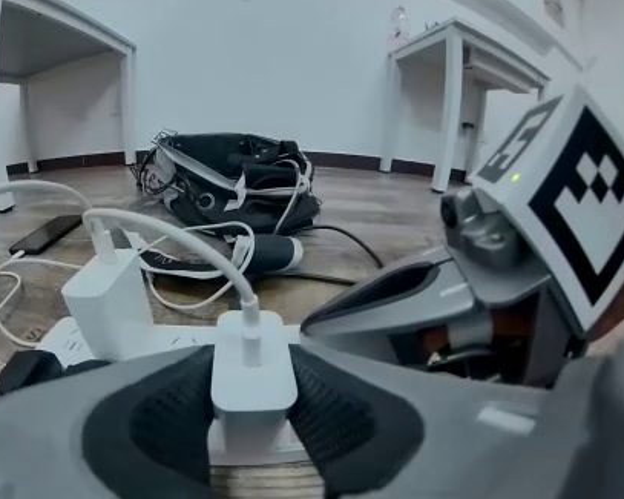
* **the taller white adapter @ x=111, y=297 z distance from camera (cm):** 9
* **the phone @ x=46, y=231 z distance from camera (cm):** 26
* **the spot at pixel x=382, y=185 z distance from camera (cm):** 102
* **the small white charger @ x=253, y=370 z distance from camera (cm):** 8
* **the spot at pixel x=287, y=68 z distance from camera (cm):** 112
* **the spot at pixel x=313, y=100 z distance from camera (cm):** 124
